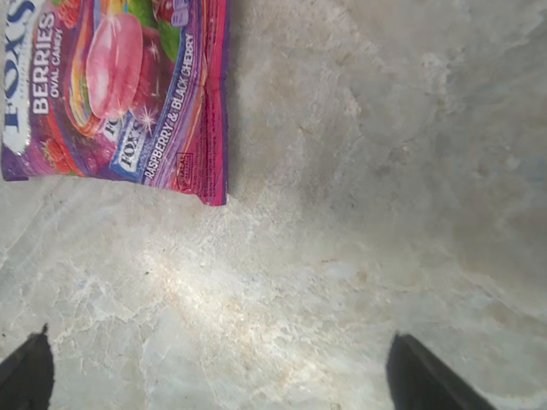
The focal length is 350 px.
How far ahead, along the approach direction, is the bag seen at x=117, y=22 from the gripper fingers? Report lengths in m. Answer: 0.133 m
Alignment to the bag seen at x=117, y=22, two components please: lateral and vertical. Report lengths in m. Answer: 0.052 m left and 0.062 m up
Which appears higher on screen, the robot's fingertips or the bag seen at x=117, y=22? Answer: the bag seen at x=117, y=22
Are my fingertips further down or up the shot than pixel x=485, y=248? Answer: down
